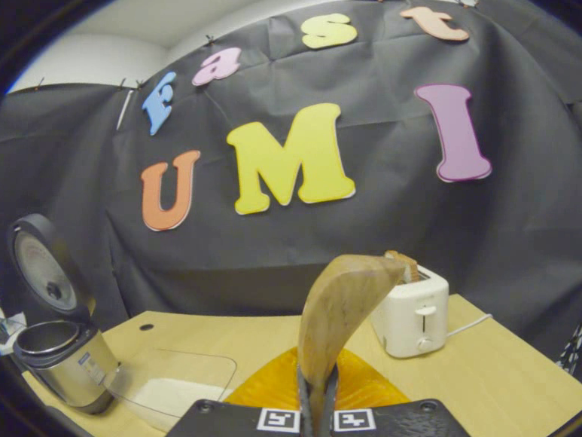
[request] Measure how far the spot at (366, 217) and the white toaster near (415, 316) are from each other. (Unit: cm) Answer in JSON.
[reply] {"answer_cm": 29.2}
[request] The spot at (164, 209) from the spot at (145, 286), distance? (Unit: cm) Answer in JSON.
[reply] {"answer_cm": 39.2}
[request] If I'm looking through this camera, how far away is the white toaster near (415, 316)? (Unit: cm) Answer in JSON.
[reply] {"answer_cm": 34.6}
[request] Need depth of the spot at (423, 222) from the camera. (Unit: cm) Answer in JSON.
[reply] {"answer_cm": 52.4}
